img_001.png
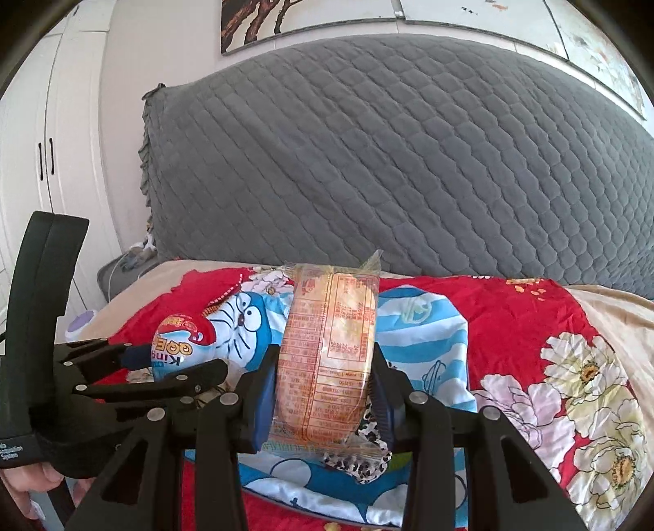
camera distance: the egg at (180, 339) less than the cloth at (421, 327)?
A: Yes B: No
A
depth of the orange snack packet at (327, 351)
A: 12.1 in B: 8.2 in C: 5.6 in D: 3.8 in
D
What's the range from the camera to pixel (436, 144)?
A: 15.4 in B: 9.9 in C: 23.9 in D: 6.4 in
A
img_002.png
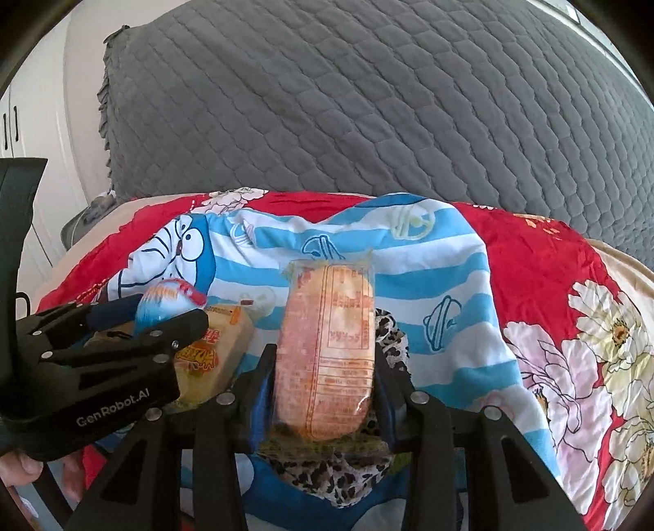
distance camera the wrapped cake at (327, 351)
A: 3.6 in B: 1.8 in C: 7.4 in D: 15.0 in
A
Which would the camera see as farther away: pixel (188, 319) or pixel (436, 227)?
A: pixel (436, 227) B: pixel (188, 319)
A
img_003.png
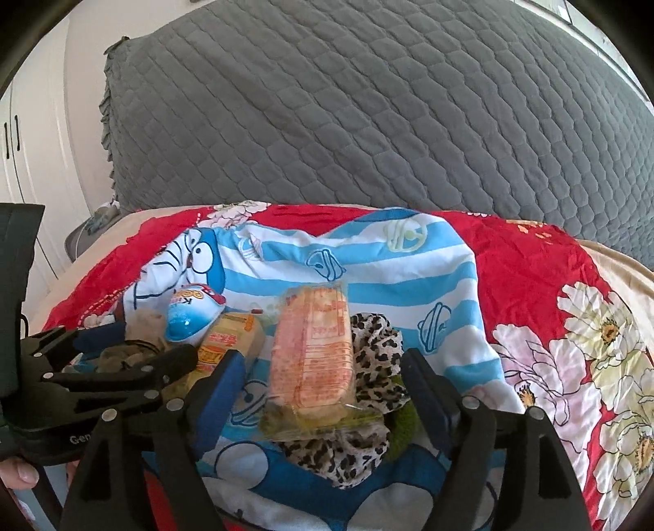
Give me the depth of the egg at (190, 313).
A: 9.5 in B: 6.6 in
B
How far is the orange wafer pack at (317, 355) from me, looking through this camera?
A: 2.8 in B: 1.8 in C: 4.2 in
C
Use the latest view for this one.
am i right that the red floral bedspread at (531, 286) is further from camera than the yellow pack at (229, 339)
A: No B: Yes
B
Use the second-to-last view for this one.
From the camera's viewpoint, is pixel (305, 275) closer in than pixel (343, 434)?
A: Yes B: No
B
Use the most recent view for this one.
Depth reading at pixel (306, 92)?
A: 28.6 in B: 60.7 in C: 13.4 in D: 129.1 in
C
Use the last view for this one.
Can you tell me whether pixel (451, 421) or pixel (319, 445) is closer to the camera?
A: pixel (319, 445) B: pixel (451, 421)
B
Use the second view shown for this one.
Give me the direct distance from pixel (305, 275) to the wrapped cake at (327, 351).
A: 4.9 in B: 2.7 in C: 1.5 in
C
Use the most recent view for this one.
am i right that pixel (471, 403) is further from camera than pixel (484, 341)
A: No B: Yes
A
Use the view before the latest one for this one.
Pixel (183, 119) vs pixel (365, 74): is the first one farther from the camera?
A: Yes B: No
A
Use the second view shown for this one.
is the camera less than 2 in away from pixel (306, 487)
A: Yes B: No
B
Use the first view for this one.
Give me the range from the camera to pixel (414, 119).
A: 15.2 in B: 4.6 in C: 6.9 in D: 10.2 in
A
